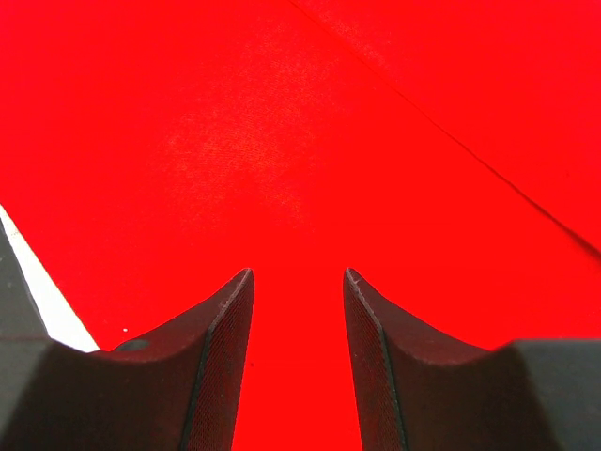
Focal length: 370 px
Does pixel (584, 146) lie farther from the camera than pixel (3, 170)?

No

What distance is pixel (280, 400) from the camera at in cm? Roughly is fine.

Its depth is about 22cm.

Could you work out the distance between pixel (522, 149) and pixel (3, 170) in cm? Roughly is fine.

The distance is about 36cm.

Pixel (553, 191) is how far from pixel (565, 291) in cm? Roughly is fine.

Roughly 5cm.

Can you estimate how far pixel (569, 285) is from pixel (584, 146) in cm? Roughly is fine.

Roughly 7cm in a straight line.

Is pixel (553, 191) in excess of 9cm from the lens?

Yes

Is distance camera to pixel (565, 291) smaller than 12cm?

No

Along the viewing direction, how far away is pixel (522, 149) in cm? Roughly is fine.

The depth is 18cm.

